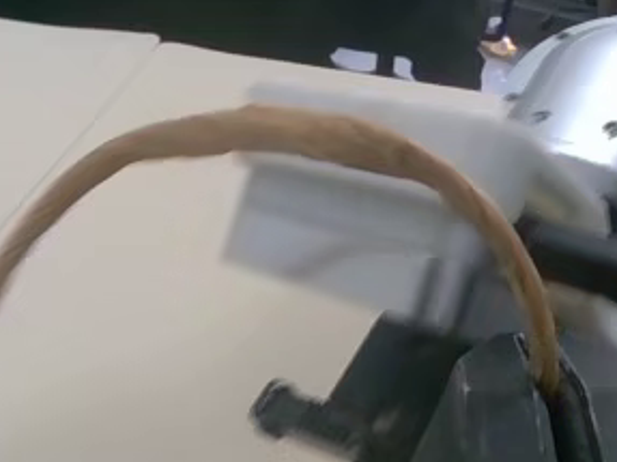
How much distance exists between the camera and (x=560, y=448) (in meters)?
0.071

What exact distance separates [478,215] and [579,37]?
169 mm

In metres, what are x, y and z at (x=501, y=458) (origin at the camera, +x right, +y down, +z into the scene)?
(0.015, 0.018, 0.065)

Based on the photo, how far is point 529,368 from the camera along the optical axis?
0.078 m

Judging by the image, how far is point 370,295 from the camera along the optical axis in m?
0.136

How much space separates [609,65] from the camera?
0.710ft

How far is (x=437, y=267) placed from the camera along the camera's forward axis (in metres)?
0.130

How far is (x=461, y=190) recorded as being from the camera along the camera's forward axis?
87 mm

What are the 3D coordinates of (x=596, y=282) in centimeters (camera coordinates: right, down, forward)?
(4.8, 0.8, 13.6)

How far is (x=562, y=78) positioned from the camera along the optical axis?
0.222 meters

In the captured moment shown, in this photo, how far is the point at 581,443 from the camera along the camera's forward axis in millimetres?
68

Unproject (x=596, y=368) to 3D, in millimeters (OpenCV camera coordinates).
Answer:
(27, 13, 77)

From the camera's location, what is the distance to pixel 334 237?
0.136 m
